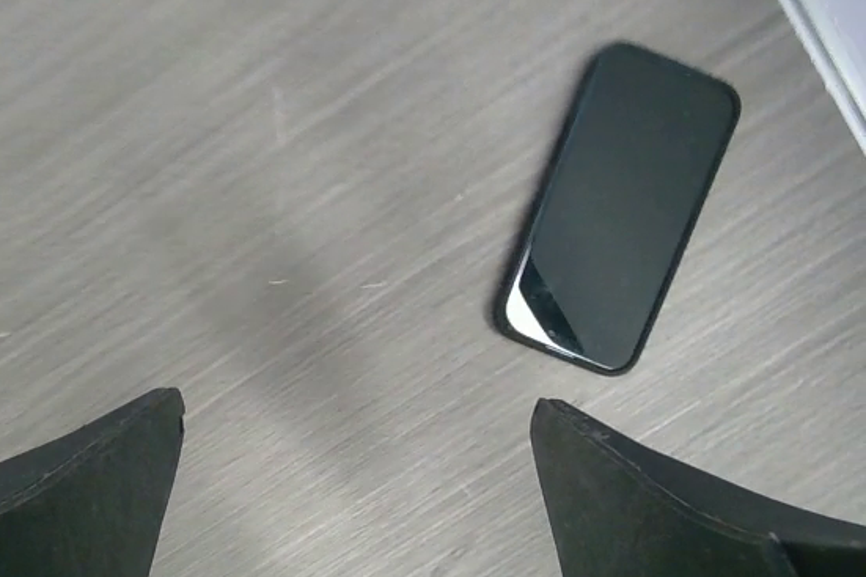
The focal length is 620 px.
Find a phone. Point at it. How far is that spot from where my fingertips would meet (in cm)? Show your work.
Where the fingertips would meet: pixel (353, 410), depth ~ 14.9 cm
Phone: pixel (651, 123), depth ~ 29.0 cm
Ahead = object depth - fingertip depth = 29.0 - 14.9 = 14.1 cm
Right of the fingertips ~ 13.8 cm
Down from the fingertips ~ -11.9 cm
Distance = sqrt(ahead**2 + right**2 + down**2) = sqrt(14.1**2 + 13.8**2 + (-11.9)**2) = 23.0 cm
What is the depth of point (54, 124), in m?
0.301
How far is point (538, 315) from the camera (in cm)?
29.7
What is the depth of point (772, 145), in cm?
30.1
